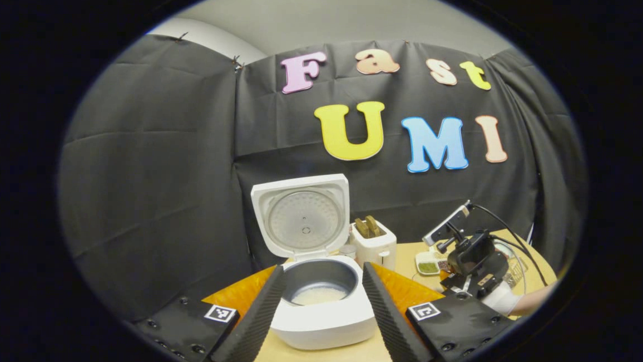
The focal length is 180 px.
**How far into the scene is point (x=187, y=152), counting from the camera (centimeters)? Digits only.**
69.2

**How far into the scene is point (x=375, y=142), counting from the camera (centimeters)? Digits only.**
86.2

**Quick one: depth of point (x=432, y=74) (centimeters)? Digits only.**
71.0

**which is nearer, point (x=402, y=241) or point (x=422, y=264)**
point (x=422, y=264)

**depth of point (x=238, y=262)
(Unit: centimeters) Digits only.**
87.8

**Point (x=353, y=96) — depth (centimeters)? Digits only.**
87.8

